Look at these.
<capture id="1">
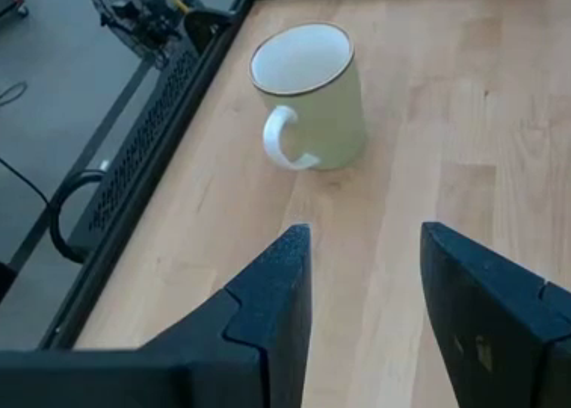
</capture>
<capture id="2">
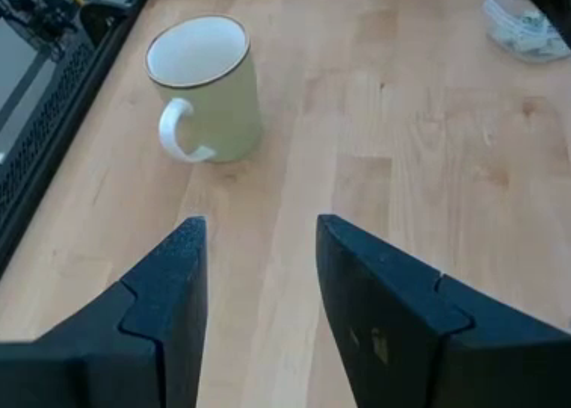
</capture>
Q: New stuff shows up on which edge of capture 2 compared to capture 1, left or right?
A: Right.
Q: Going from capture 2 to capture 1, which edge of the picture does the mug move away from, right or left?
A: Left.
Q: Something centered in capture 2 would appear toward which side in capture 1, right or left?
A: Right.
